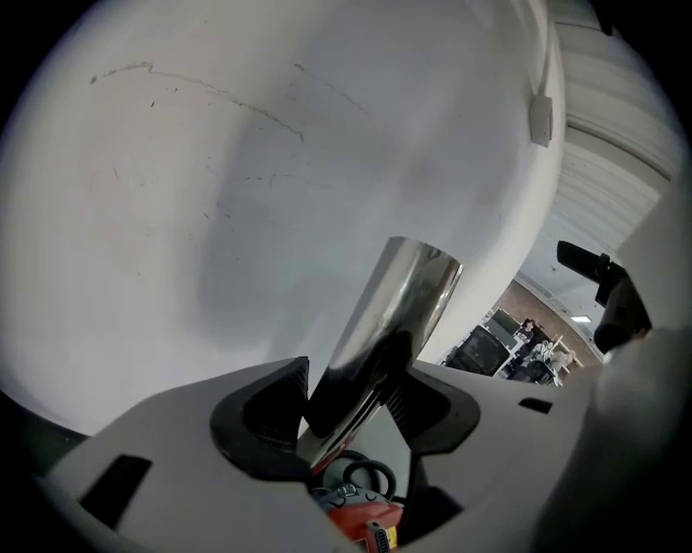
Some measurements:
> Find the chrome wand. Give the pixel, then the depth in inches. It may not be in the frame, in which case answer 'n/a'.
(395, 302), 3.0 inches
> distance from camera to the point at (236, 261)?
3.8 inches
